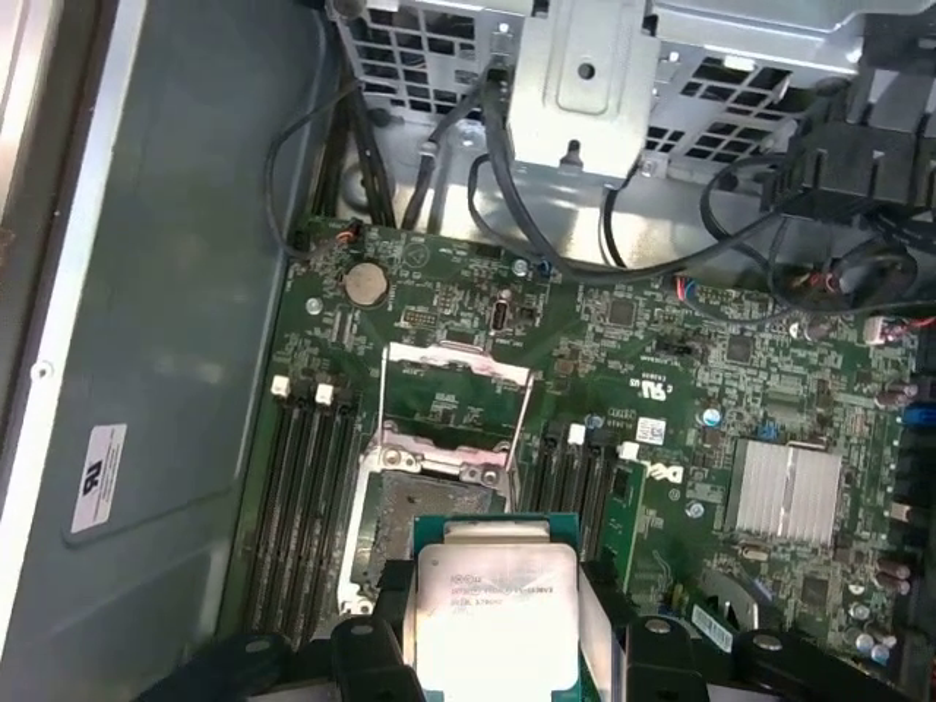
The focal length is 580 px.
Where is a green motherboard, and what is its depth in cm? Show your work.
Position in the image: (664, 413)
Edges: (257, 422), (887, 520)
Size in the image = sqrt((887 - 257)**2 + (520 - 422)**2) = 638 px
Physical size ~ 30.0 cm
Distance from the camera = focal length * physical size / size in the image = 580 * 30.0 / 638 = 27.3 cm
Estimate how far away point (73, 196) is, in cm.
13.1
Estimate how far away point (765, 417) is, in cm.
27.3
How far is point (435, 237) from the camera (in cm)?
28.1
